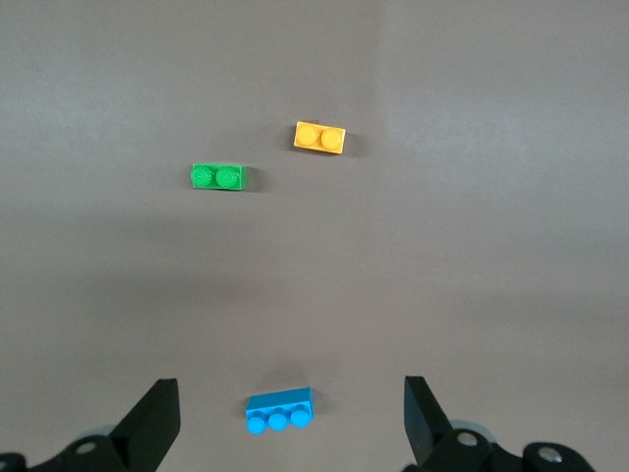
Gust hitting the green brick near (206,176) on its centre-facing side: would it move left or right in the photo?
left
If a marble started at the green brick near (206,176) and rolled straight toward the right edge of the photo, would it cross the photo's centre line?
yes
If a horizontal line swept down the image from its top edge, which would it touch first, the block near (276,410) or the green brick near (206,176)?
the green brick
